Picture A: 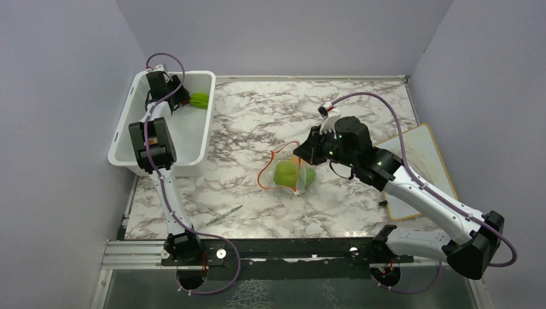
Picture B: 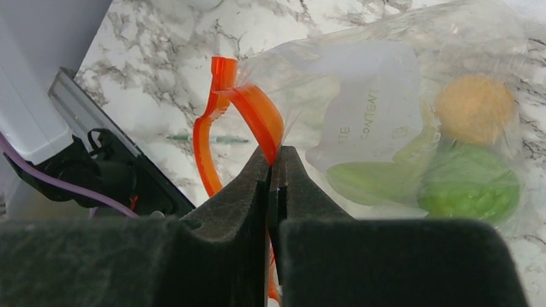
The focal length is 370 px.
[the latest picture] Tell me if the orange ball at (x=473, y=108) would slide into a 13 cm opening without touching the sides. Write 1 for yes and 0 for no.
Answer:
1
